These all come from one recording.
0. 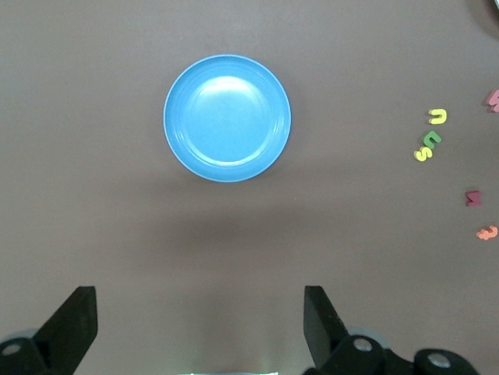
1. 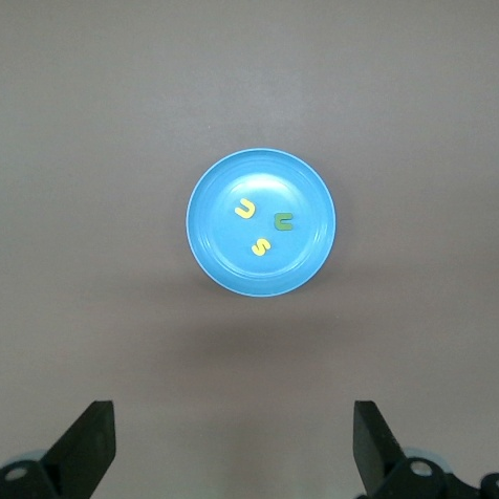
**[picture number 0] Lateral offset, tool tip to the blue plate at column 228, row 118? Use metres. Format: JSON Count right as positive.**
{"right_m": 0.016}

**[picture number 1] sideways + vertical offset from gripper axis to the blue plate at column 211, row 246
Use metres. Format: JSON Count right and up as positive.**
{"right_m": -0.059, "up_m": 0.040}

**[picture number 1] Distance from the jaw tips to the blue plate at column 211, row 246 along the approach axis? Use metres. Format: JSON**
{"answer_m": 0.398}

